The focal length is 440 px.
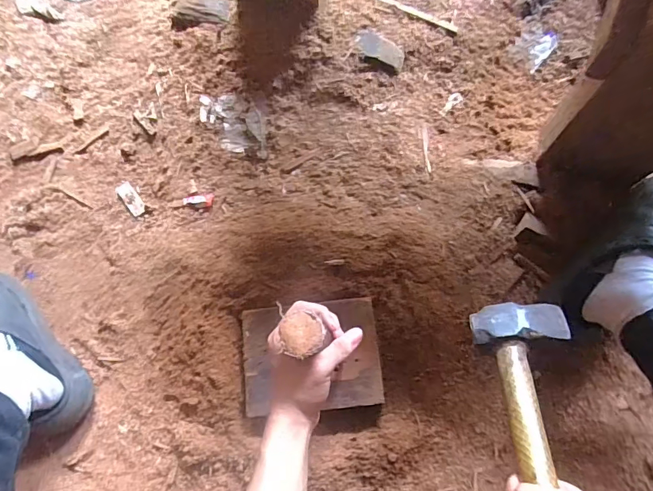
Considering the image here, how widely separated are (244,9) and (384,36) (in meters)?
0.24

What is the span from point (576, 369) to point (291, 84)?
0.61 meters

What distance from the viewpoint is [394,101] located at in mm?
735

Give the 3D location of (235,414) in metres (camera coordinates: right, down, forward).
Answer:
(-0.121, 0.225, 0.584)

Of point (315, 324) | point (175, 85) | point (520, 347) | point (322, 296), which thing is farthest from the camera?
point (175, 85)

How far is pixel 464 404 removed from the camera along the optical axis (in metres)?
0.59

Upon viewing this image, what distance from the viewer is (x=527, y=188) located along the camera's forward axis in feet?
2.15

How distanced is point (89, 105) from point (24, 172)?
15.8cm

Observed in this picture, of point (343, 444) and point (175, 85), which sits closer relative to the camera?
point (343, 444)

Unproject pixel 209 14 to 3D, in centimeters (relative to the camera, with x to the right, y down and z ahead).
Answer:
(-20.4, -40.2, 76.3)

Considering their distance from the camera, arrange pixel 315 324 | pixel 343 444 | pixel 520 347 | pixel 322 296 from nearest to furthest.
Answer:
pixel 315 324 → pixel 520 347 → pixel 343 444 → pixel 322 296

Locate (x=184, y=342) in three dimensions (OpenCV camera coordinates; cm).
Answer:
(-19.7, 13.5, 61.0)

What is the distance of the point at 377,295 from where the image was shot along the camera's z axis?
2.107 ft

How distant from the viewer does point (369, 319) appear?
1.992 feet

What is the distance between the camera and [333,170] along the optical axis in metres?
0.70

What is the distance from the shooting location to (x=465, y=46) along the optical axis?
0.79 m

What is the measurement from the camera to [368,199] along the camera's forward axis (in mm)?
683

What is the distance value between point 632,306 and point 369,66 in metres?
0.51

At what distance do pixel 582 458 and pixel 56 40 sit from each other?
1.09m

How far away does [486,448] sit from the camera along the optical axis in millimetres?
576

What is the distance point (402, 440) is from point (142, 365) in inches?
14.87

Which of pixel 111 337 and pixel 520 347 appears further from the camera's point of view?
pixel 111 337
